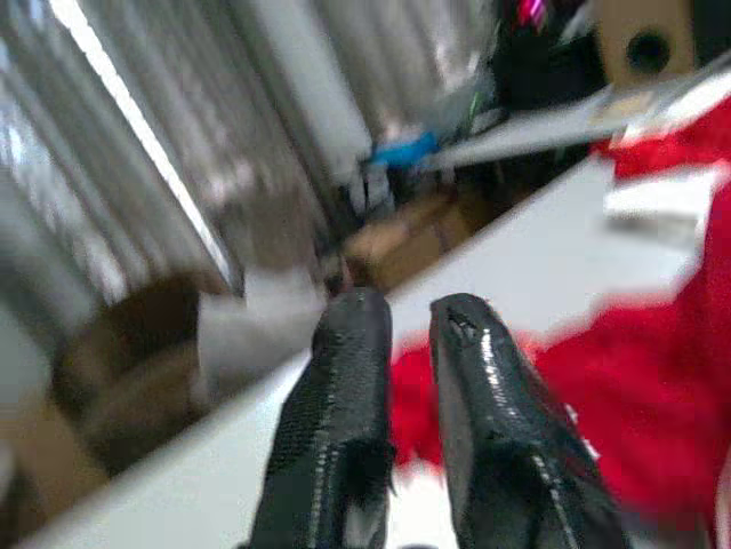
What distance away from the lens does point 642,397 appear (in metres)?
0.248

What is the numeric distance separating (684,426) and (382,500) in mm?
233

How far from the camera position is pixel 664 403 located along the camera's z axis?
9.37 inches

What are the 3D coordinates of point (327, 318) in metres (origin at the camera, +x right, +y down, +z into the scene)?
(-0.007, 0.008, 0.084)

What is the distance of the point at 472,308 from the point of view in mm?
82

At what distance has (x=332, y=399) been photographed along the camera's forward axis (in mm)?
63

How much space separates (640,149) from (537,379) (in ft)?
2.593

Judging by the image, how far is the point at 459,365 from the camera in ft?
0.231

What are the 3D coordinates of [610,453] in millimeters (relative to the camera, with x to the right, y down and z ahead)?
(132, 96, 248)

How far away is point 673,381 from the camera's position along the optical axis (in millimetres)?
249

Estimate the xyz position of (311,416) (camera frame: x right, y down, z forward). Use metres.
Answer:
(-0.008, 0.019, 0.062)

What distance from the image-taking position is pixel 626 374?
267 millimetres

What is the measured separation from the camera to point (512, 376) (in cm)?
6.5

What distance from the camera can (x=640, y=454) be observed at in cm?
23.5

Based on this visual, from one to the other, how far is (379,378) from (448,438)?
0.014 metres
